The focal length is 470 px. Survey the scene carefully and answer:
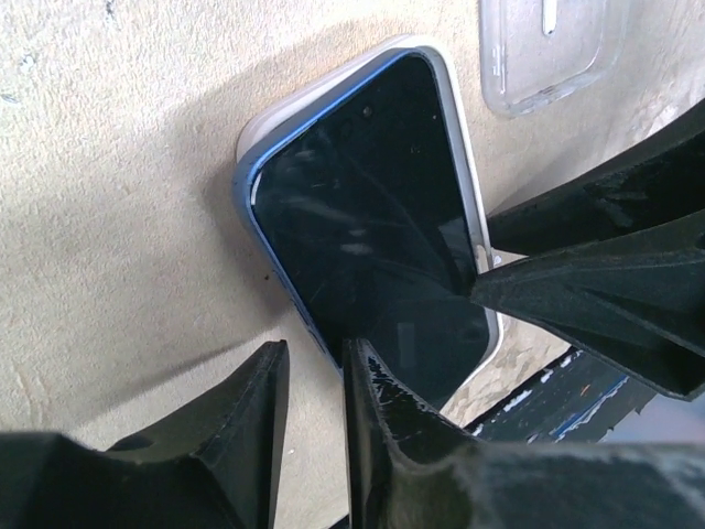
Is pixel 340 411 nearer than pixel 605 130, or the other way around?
pixel 340 411

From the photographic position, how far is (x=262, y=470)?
0.09 m

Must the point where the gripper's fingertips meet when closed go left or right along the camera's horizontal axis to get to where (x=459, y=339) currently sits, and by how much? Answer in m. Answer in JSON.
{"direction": "right", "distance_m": 0.057}

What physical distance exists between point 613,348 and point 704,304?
0.03m

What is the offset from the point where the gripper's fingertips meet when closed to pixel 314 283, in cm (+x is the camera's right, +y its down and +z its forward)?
(-0.1, -2.0, -0.1)

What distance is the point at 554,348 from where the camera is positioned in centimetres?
28.8

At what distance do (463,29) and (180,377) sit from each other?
14.7 centimetres

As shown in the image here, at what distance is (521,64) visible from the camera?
183 millimetres

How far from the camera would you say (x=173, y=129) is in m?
0.12

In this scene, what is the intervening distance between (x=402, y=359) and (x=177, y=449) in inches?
5.02

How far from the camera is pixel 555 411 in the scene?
0.31m

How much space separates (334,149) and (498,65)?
0.08m

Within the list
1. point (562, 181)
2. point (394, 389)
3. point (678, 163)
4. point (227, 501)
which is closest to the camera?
point (227, 501)

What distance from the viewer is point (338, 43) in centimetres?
13.7

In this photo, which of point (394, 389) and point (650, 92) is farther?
point (650, 92)

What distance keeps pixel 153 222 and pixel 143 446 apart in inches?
2.79

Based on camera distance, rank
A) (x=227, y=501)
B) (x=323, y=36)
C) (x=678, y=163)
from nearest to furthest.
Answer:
(x=227, y=501)
(x=323, y=36)
(x=678, y=163)

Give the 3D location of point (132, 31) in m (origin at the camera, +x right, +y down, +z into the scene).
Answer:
(-0.050, -0.053, 0.107)

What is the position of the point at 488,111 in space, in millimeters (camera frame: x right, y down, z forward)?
(52, -58, 183)

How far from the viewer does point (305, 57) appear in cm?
13.3

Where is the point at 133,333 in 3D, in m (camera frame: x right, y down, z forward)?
(-0.062, 0.020, 0.132)

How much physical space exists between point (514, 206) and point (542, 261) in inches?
1.56

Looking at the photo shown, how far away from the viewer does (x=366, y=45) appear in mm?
143

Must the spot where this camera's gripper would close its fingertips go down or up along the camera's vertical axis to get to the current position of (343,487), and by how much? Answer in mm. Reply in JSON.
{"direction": "down", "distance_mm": 76}

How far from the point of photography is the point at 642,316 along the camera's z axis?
0.15m

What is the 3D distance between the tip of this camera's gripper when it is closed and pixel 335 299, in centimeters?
1.7

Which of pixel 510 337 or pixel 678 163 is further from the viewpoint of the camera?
pixel 510 337
